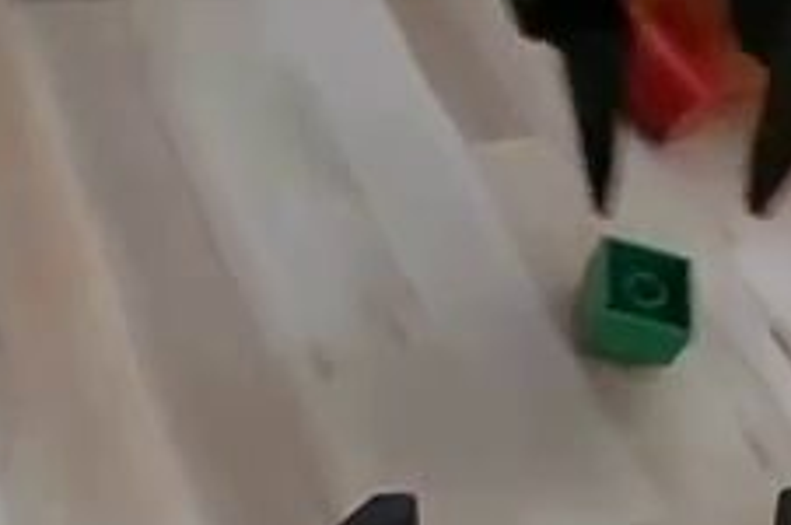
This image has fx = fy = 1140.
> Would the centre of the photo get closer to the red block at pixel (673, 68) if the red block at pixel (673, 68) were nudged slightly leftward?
yes
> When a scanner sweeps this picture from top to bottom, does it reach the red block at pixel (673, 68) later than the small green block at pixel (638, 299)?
no
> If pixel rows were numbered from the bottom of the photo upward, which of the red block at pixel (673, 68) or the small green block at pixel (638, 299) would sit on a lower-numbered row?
the small green block
